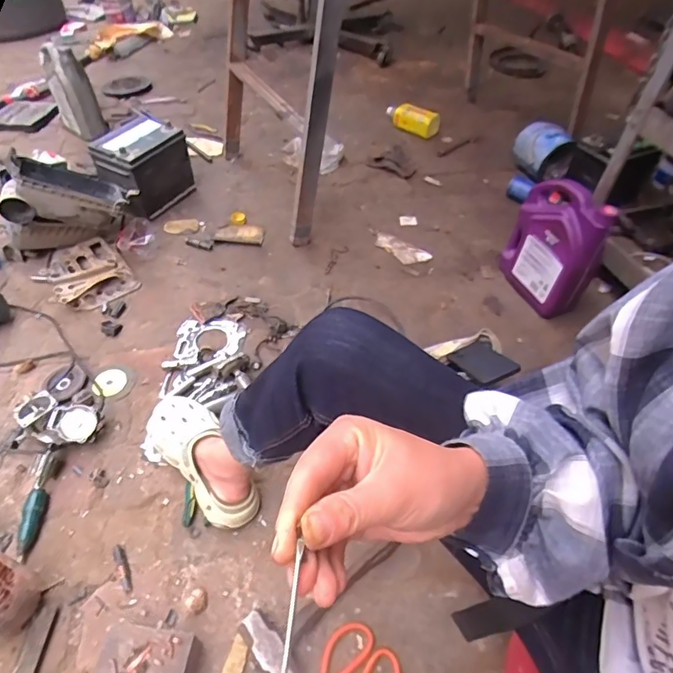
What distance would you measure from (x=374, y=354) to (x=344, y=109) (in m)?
1.374

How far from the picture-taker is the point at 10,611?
658 mm

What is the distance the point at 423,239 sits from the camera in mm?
1309

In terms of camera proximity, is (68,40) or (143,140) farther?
(68,40)

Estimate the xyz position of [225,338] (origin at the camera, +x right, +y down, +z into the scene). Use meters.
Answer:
(-0.249, 0.002, 1.056)

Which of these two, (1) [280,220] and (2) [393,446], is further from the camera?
(1) [280,220]

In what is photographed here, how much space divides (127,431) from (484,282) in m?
0.895

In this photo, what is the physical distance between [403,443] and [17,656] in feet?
2.490

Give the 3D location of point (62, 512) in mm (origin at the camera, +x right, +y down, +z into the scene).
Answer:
(-470, 301, 822)

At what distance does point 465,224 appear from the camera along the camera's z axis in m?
1.353

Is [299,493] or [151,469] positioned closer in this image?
[299,493]

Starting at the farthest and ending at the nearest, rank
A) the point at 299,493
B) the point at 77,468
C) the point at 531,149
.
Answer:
the point at 531,149, the point at 77,468, the point at 299,493

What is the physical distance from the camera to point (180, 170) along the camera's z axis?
1321 mm

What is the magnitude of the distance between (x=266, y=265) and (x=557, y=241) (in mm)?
692

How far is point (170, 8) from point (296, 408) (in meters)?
2.316

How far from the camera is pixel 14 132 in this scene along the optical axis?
59.84 inches

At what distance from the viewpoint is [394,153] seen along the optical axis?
4.933ft

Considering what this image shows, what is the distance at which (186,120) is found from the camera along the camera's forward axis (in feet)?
5.130

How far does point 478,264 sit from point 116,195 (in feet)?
3.136

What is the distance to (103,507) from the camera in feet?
2.718

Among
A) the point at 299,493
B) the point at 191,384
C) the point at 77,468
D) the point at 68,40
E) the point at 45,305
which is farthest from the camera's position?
the point at 68,40

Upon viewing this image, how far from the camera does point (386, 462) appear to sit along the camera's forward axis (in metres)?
0.265

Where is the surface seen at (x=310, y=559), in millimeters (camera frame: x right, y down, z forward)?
(-12, 105, 227)
